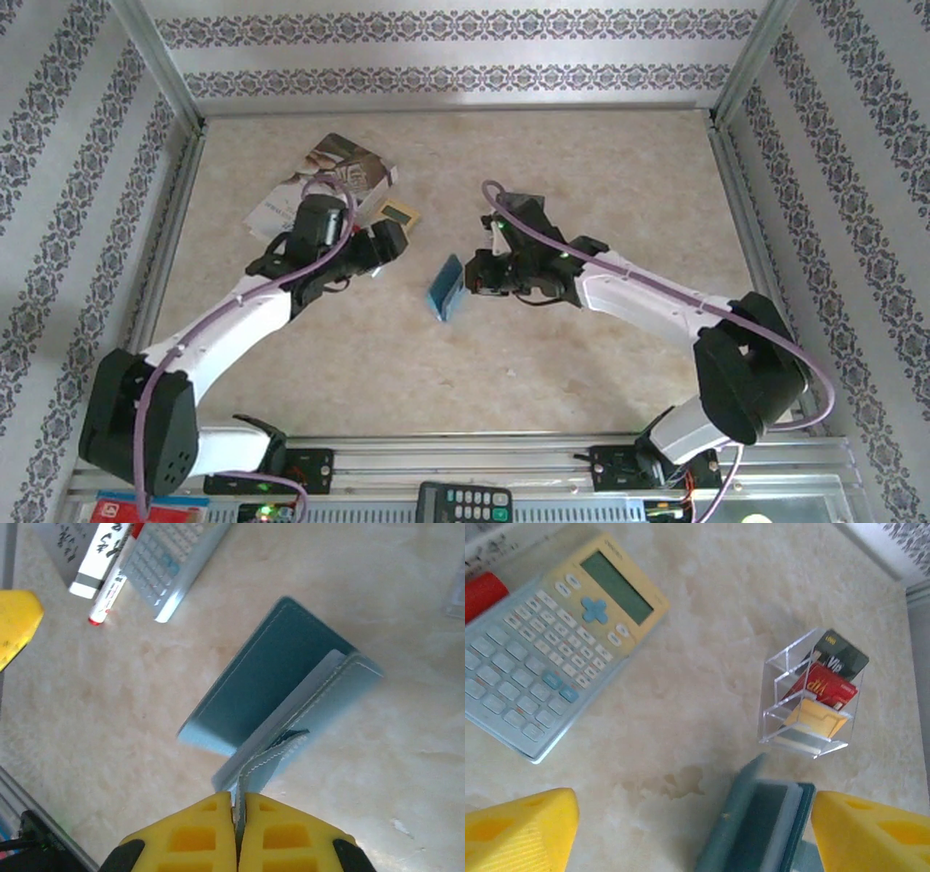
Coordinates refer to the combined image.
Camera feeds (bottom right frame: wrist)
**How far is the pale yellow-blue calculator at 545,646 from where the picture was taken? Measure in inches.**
7.1in.

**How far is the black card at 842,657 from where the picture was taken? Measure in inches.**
12.3in.

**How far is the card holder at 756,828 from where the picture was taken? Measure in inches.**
8.3in.

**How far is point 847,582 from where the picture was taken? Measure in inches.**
19.2in.

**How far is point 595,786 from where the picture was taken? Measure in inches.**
8.0in.

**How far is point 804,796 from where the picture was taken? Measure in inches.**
7.8in.

